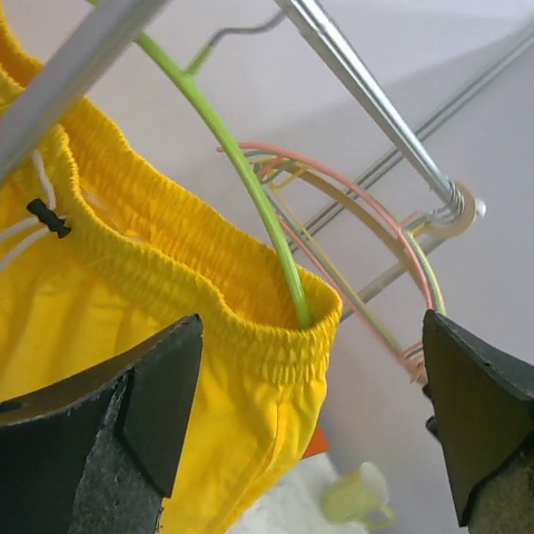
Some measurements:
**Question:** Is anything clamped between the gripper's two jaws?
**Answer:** No, the jaws are open

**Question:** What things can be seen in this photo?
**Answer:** Clothing, hangers, metal rails, a mug, gripper jaws

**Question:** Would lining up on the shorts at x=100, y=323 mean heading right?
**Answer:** no

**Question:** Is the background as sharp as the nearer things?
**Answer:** No, it's blurrier

